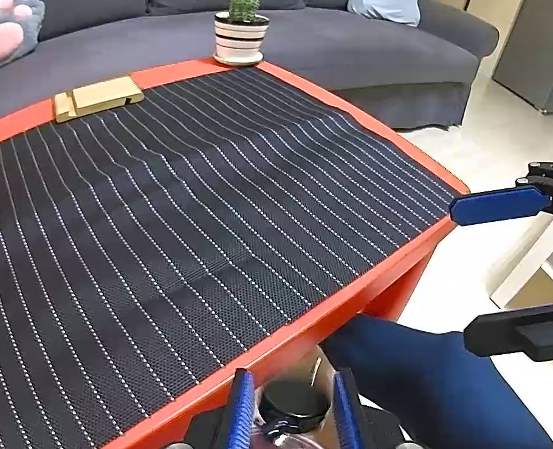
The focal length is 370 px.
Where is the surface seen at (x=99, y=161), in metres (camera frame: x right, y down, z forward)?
(-0.193, -0.075, 0.378)

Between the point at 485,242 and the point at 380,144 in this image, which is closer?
the point at 380,144

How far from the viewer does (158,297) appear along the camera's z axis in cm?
26.3

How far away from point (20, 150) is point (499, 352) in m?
0.508

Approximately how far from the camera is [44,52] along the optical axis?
0.789m

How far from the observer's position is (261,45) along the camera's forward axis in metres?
0.889

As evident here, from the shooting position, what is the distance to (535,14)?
7.657 feet

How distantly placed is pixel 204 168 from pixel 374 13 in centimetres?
147.5

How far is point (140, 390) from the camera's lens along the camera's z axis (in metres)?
0.208

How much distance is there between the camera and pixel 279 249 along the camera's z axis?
314 mm

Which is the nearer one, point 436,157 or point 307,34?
point 307,34

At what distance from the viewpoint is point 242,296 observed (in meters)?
0.273

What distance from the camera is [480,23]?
142.3 cm

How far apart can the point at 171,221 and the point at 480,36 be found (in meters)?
1.802

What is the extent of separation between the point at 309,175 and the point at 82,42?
83.9 cm

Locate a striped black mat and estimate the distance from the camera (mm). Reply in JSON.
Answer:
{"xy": [166, 219], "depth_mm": 324}

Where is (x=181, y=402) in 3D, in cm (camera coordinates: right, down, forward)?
(-6.0, 10.8, 20.7)
